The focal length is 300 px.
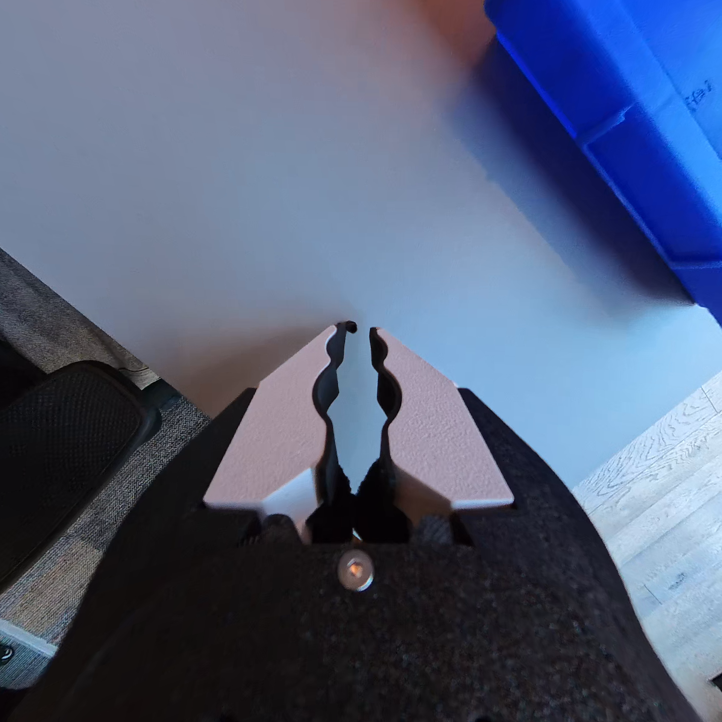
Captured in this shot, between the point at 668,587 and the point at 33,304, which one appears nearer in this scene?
the point at 33,304

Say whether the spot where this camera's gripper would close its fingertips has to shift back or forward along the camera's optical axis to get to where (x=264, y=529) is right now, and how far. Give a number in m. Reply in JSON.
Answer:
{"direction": "back", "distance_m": 0.094}

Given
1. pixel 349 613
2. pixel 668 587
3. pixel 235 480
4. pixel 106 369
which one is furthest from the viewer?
pixel 668 587

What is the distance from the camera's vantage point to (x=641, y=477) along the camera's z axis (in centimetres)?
113.9

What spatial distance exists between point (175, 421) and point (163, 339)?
2.976 ft

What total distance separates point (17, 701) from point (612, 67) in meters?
0.883

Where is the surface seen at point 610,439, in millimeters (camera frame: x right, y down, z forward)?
(161, 50, 195)

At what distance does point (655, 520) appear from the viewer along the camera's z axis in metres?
1.193

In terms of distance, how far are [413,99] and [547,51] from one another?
55mm

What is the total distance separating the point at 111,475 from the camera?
21.6 cm

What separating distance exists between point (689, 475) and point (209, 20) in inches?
69.92

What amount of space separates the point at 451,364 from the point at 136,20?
21.1cm

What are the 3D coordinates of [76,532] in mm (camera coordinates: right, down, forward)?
(-902, 544, 959)

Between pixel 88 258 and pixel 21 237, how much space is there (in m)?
0.029

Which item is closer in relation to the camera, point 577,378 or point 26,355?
point 577,378

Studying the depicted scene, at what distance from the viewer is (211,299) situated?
0.156m

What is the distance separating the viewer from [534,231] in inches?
6.37

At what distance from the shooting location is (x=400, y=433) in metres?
0.079

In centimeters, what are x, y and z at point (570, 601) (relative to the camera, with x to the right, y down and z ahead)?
(3.4, 3.9, 4.9)

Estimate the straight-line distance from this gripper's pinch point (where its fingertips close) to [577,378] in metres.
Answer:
0.139

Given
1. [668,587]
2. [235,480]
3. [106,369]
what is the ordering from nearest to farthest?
[235,480]
[106,369]
[668,587]

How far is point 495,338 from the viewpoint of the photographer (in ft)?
0.573

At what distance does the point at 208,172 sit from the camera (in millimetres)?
142

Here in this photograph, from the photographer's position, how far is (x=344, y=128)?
143mm

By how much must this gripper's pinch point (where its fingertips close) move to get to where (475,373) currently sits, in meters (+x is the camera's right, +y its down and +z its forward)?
(0.069, 0.022, 0.026)

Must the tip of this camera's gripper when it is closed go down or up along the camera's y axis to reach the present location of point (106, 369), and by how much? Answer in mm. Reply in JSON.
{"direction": "down", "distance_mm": 21}

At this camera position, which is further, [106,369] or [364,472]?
[106,369]
